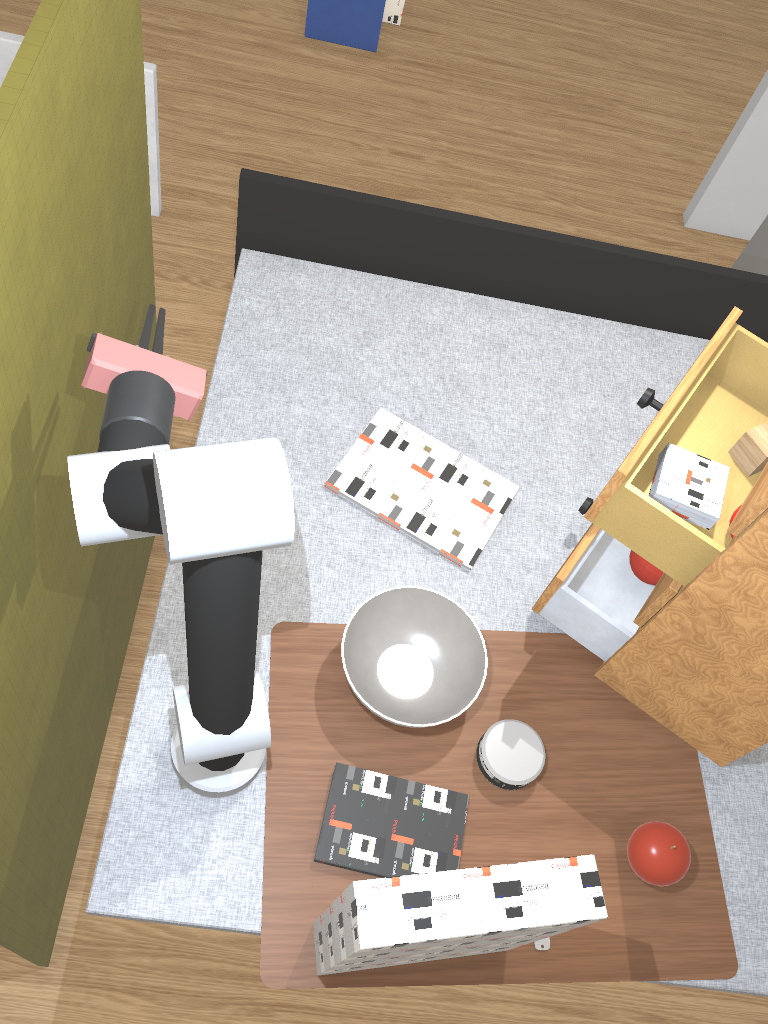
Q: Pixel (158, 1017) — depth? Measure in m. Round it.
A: 1.8 m.
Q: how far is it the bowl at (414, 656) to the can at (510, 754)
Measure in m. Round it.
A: 0.2 m.
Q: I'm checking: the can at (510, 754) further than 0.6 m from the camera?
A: Yep.
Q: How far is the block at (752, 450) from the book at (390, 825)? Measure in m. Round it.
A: 0.6 m.
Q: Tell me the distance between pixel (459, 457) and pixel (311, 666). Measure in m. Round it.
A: 0.4 m.
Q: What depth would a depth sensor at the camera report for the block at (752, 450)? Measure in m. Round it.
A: 1.2 m.
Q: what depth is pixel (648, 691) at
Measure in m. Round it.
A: 1.3 m.
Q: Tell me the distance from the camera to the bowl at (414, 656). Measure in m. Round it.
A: 1.3 m.
